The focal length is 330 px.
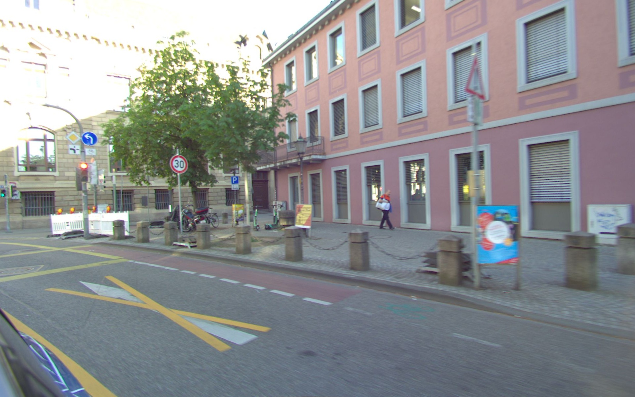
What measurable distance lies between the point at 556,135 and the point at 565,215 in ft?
7.39

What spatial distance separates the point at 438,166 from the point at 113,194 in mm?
26878

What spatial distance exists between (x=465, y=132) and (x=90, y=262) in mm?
12343

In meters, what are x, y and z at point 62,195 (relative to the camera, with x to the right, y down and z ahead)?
(-19.48, -0.19, 25.67)

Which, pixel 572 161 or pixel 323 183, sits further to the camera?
pixel 323 183

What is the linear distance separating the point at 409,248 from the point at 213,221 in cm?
1103

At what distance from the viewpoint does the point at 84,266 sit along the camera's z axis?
27.6ft

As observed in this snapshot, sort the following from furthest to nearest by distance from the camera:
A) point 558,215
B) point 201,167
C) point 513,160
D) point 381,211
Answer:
point 201,167 → point 381,211 → point 513,160 → point 558,215

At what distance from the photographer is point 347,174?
667 inches

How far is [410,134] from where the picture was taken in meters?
13.6

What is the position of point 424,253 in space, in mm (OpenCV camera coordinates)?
(2994, 1462, 8799)

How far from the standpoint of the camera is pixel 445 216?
12400 millimetres

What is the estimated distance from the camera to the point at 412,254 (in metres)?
8.60

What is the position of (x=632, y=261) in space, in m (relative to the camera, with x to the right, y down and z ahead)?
(5.53, 1.07, 5.70)

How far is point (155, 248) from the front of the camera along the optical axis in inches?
420

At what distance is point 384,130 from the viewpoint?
14771 millimetres

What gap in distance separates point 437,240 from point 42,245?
50.8ft

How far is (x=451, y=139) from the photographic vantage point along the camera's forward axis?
12122mm

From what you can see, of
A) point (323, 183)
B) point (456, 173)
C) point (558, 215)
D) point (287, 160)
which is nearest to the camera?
point (558, 215)

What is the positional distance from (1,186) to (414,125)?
28.5m

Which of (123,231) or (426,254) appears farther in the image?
(123,231)

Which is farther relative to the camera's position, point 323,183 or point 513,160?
point 323,183

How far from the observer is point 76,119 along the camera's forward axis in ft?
86.4
